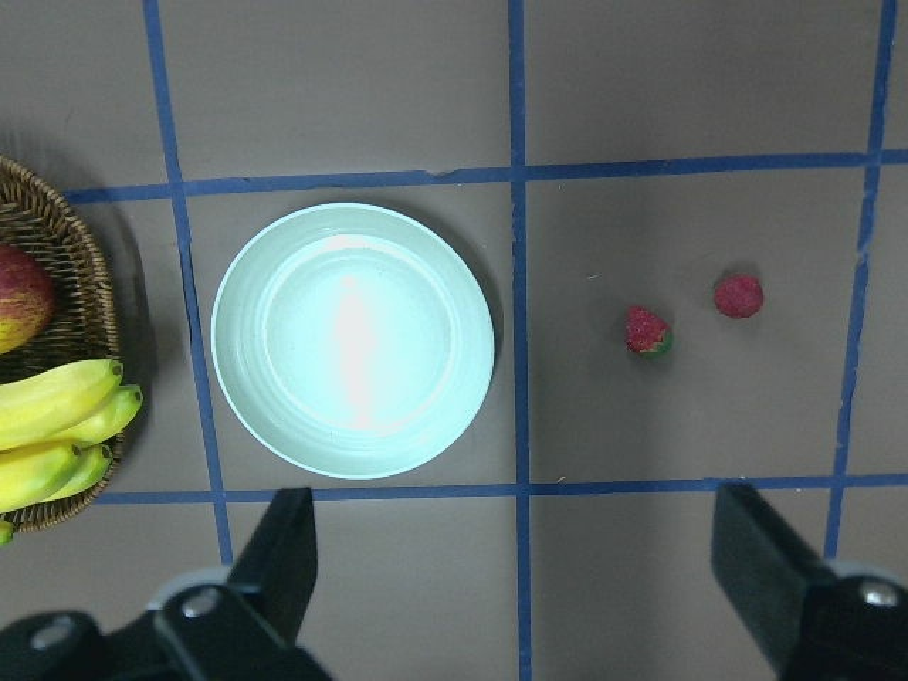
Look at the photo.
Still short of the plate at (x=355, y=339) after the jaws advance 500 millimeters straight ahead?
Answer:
no
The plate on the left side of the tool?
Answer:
yes
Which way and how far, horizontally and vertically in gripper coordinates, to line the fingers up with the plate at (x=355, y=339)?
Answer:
98 millimeters to the left, 28 millimeters down
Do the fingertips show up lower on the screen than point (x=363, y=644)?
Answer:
no
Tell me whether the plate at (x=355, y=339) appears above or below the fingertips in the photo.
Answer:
above
